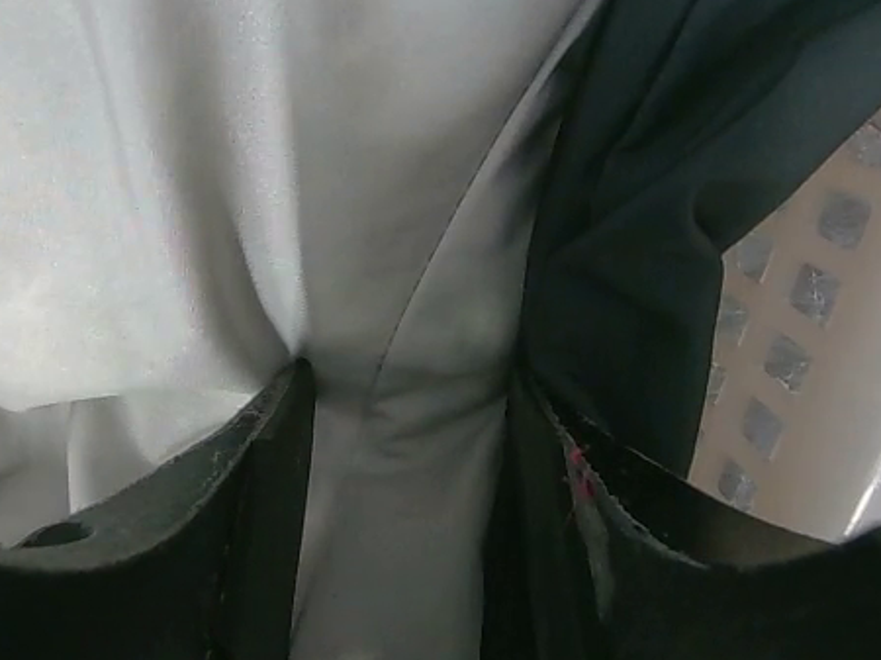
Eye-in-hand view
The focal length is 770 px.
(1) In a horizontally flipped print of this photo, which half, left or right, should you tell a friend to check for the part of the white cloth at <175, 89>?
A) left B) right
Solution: B
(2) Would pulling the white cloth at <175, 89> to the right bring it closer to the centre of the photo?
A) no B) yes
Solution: B
